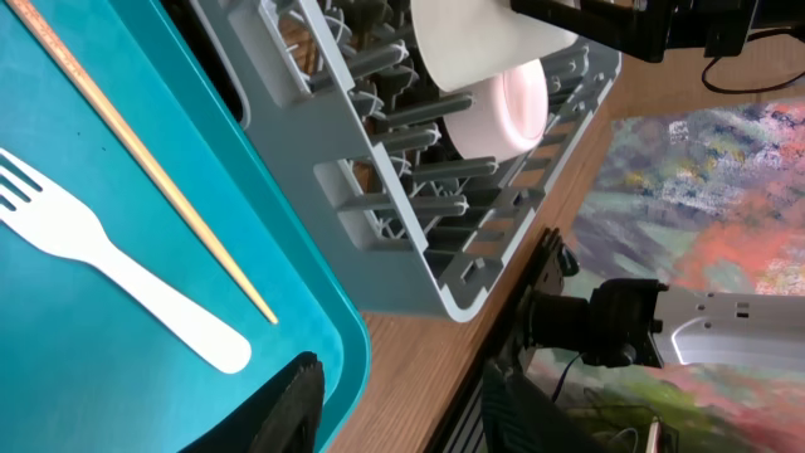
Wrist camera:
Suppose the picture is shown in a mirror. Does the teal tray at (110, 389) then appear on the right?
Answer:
yes
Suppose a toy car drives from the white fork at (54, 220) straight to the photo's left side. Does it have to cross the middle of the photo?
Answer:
no
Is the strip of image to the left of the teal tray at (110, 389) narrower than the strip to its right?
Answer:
yes
